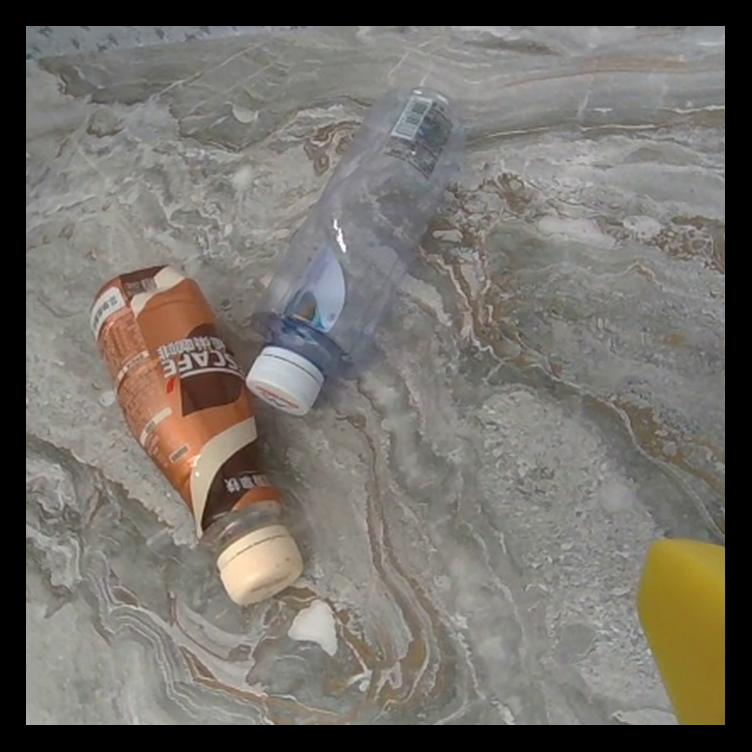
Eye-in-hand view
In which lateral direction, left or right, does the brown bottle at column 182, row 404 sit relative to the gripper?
left
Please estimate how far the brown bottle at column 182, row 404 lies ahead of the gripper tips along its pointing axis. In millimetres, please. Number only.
173
